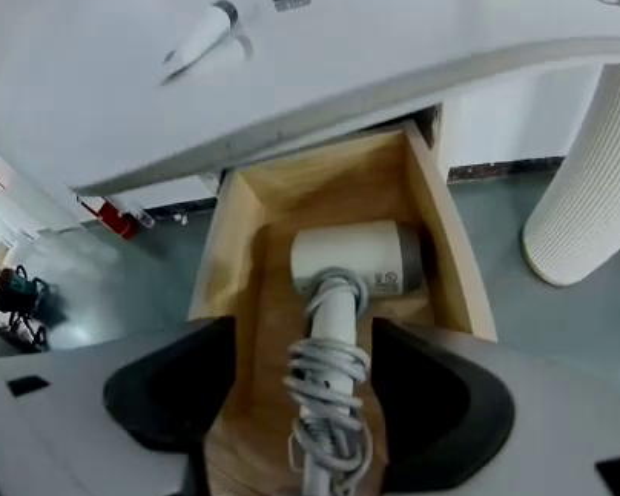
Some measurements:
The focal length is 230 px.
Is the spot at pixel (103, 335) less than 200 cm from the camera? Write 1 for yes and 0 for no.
1
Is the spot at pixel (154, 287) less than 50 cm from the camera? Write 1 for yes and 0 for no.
0
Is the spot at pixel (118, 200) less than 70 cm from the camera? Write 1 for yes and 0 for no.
0
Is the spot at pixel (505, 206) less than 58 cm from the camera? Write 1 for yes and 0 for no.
0
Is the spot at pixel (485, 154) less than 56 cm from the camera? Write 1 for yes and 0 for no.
0
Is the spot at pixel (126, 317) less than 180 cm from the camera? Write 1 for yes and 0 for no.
1
